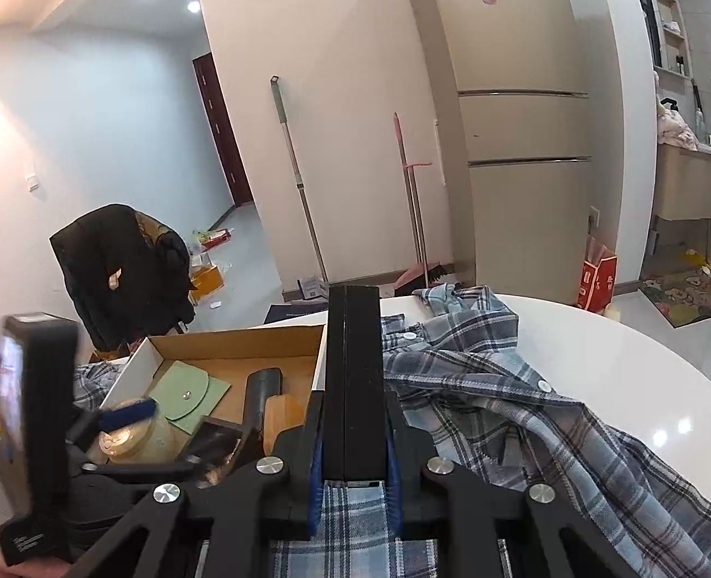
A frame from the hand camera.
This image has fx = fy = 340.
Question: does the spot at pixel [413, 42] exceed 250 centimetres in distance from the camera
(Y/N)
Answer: N

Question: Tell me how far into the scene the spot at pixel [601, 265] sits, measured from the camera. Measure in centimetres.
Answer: approx. 120.9 centimetres

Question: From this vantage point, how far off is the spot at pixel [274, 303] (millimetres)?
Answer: approx. 1942 millimetres

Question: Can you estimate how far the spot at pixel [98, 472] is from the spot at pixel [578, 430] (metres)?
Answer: approx. 0.283 metres

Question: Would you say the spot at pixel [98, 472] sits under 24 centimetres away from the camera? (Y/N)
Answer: Y

